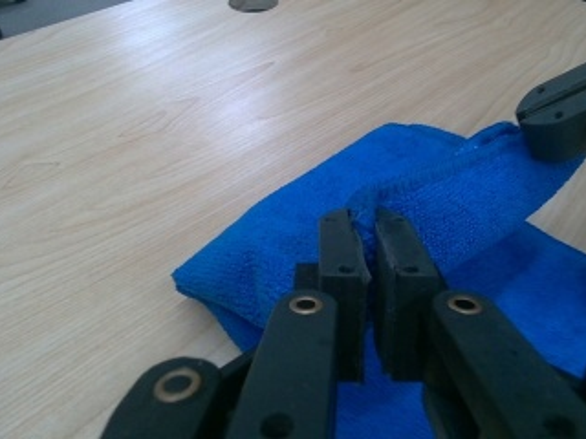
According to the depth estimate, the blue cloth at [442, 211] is twelve centimetres from the camera.
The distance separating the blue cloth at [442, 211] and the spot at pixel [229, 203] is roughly thirteen centimetres.
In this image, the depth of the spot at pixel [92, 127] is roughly twenty-seven centimetres.
